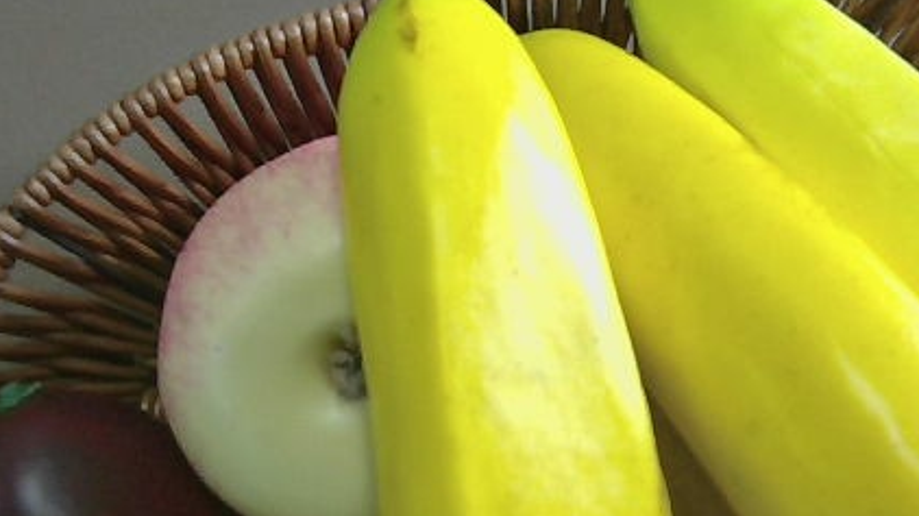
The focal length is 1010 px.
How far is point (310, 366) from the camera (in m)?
0.172
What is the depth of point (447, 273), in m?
0.131
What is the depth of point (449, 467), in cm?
12.5
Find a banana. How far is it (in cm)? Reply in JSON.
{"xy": [521, 486], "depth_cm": 12.4}
